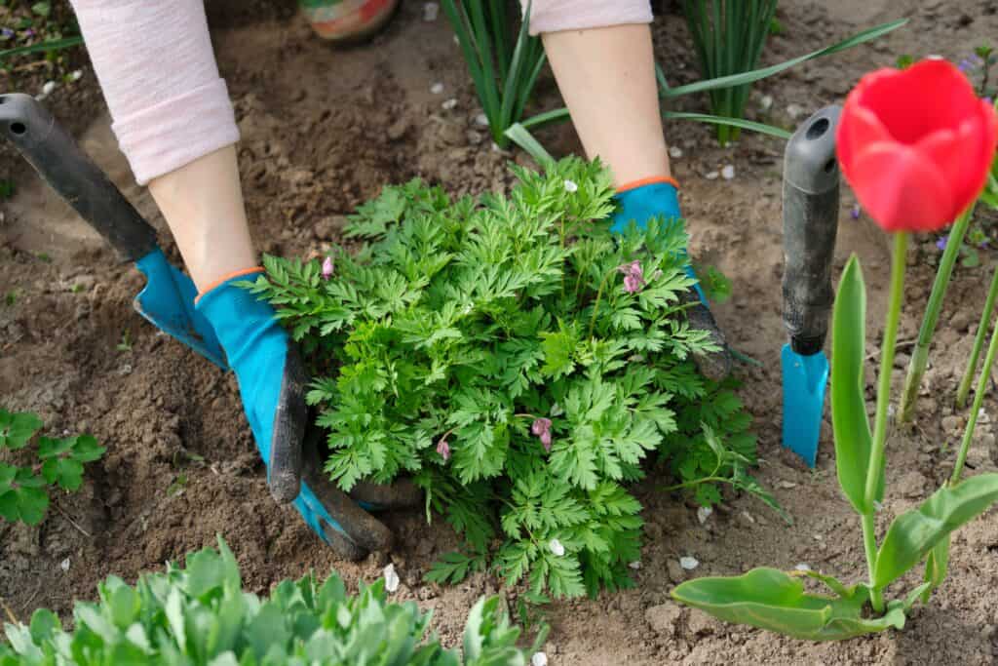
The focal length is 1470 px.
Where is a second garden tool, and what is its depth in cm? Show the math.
Pixel: (807, 277)
Opposite edges: (801, 456), (814, 115)
Size in the image = √((814 − 801)² + (456 − 115)²) = 341 px
Physical size ≈ 21.4 cm
Depth = focal length × physical size / size in the image = 1470 × 21.4 / 341 = 92.3 cm
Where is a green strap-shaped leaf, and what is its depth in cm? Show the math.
Pixel: (849, 386)
Opposite edges: (849, 258), (860, 512)
Size in the image = √((860 − 849)² + (512 − 258)²) = 254 px
Physical size ≈ 14.2 cm
Depth = focal length × physical size / size in the image = 1470 × 14.2 / 254 = 82.2 cm
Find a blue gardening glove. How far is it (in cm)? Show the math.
Pixel: (287, 420)
Opposite edges: (217, 285), (360, 558)
Size in the image = √((360 − 217)² + (558 − 285)²) = 308 px
Physical size ≈ 21.1 cm
Depth = focal length × physical size / size in the image = 1470 × 21.1 / 308 = 100.7 cm
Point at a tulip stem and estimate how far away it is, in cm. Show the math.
Pixel: (883, 406)
Opposite edges: (874, 609), (899, 232)
Size in the image = √((899 − 874)² + (609 − 232)²) = 378 px
Physical size ≈ 19.5 cm
Depth = focal length × physical size / size in the image = 1470 × 19.5 / 378 = 75.8 cm
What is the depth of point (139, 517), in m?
1.050
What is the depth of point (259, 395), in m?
1.011
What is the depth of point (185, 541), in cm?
103.4
